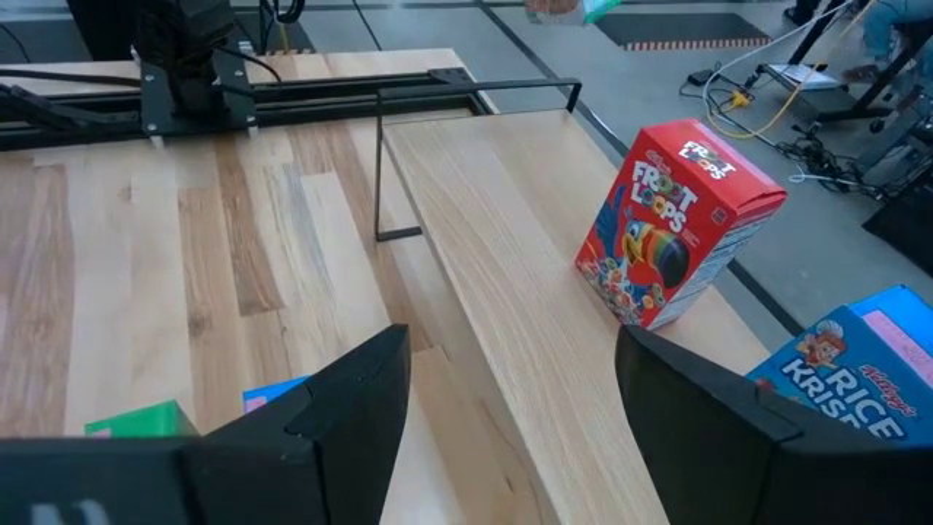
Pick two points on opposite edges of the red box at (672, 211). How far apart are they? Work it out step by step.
True size ≈ 12.1 cm
Edges: (602, 296), (728, 146)
Apparent size = √((728 − 602)² + (296 − 146)²) = 196 px
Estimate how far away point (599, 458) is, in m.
0.258
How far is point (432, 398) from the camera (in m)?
0.415
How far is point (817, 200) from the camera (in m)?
2.274
